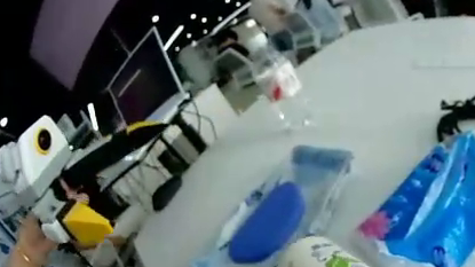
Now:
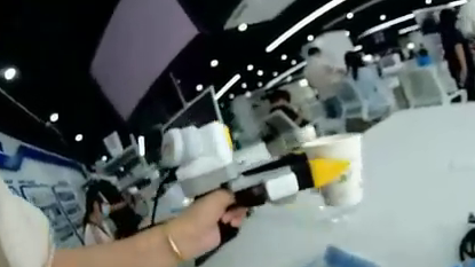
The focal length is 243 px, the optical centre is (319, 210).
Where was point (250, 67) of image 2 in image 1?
[193, 15]
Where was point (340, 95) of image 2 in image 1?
[290, 28]
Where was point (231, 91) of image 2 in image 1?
[176, 43]
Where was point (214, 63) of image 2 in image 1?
[155, 18]
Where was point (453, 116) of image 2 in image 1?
[412, 28]
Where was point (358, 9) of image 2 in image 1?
out of view
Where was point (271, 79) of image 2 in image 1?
[216, 25]
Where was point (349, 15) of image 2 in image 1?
out of view
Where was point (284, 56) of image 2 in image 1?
out of view
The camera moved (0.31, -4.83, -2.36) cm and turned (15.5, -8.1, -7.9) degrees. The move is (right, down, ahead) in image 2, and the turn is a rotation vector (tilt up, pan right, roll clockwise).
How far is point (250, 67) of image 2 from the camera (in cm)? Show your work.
In image 1: (193, 15)
Lens distortion: too large to triangulate
Depth by eye ~ 418.9 cm
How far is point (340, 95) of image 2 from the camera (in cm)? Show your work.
In image 1: (290, 28)
Lens distortion: too large to triangulate
Depth by eye ~ 281.7 cm
